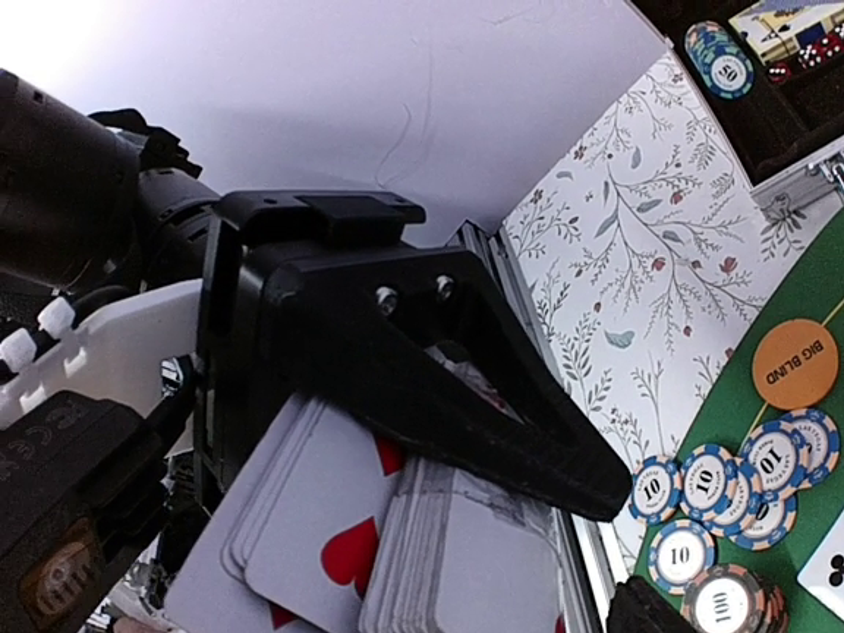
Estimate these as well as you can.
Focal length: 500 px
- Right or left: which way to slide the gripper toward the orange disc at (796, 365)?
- Right.
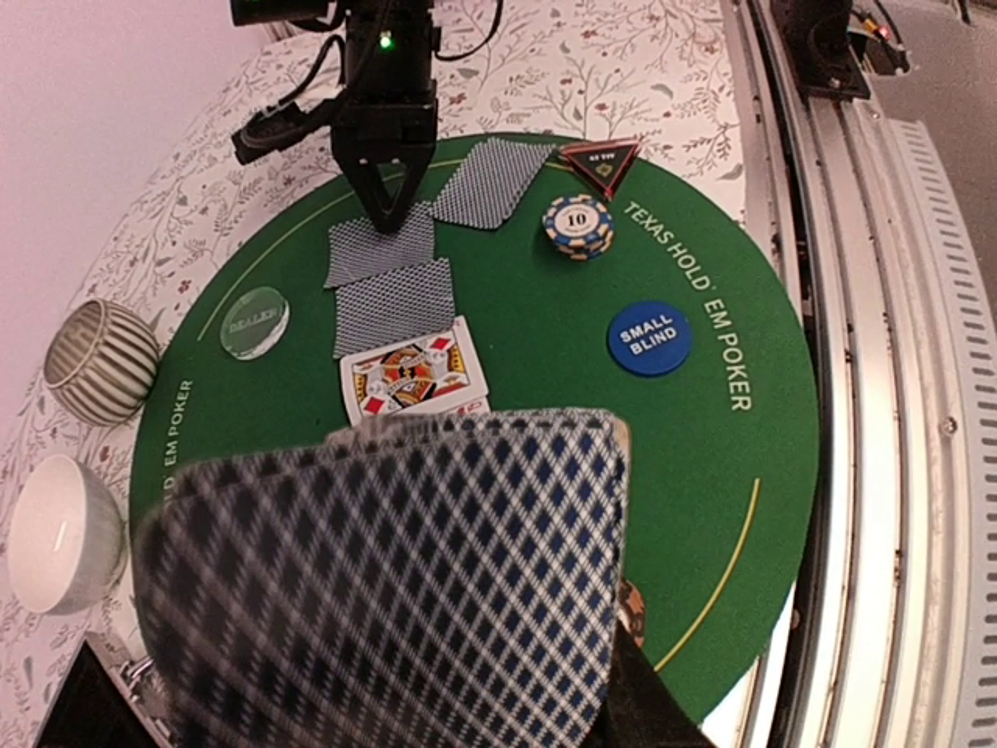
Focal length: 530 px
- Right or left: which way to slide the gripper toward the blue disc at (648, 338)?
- Right.
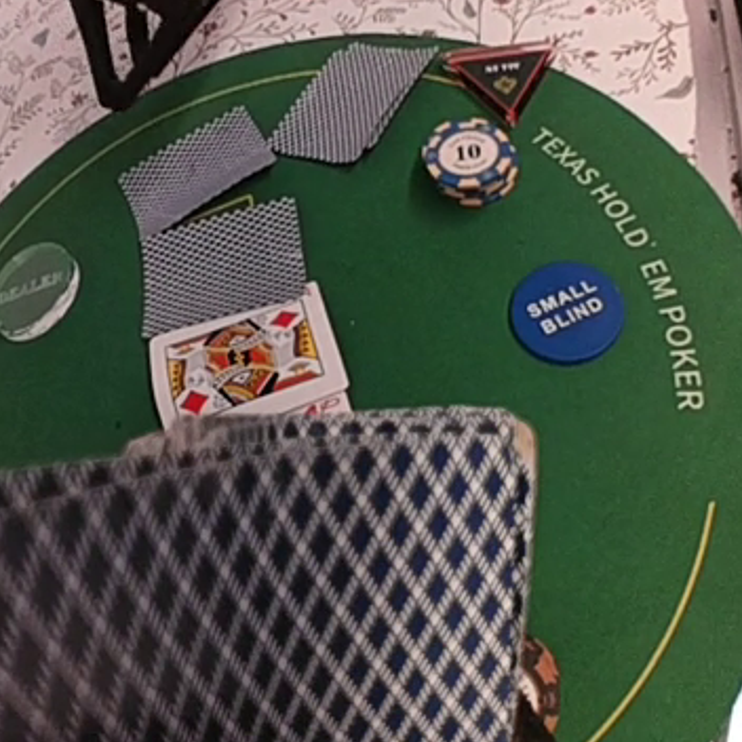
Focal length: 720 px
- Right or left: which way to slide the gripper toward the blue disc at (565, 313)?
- Right.
